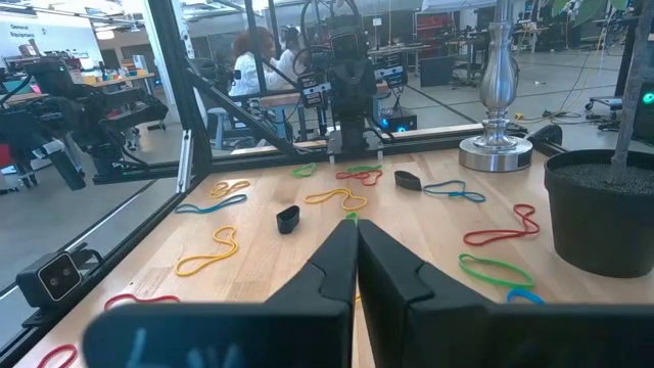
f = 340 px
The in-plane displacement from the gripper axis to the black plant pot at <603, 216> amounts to 23.8 centimetres to the right and 7.7 centimetres down.
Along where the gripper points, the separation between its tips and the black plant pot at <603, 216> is 17.3 centimetres.
